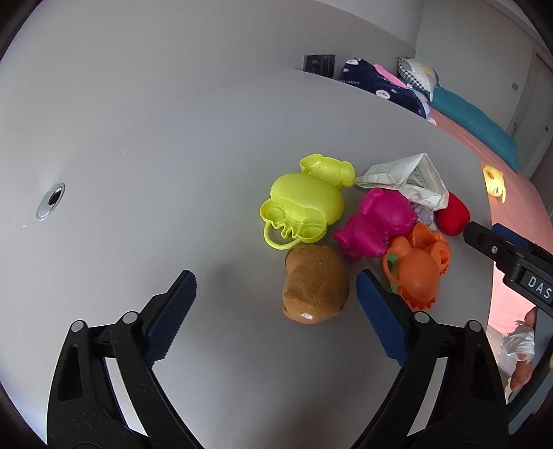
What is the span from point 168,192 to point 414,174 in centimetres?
19.9

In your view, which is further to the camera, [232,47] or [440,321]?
[232,47]

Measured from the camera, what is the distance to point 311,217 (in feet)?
0.437

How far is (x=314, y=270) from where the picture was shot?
0.104 metres

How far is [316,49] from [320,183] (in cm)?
58.4

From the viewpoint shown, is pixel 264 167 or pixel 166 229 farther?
pixel 264 167

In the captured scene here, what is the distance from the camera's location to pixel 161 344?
6.5 centimetres

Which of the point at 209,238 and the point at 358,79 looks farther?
the point at 358,79

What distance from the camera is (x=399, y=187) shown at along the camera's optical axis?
0.400 feet

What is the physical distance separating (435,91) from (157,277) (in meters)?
2.122

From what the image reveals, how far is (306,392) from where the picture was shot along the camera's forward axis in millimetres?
90

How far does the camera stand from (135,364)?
0.043 meters

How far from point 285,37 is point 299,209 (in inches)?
19.03

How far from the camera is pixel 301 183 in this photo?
138 millimetres

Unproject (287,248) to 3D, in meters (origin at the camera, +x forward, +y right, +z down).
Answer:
(0.138, 0.006, 0.018)

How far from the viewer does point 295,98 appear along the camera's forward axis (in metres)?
0.313

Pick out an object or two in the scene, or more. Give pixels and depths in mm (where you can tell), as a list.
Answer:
- grey table (173, 145): 219 mm
- metal grommet (51, 201)
- crumpled white paper (411, 174): 124 mm
- brown plush (315, 285): 99 mm

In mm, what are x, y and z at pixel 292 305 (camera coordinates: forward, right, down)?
(98, 7, 41)
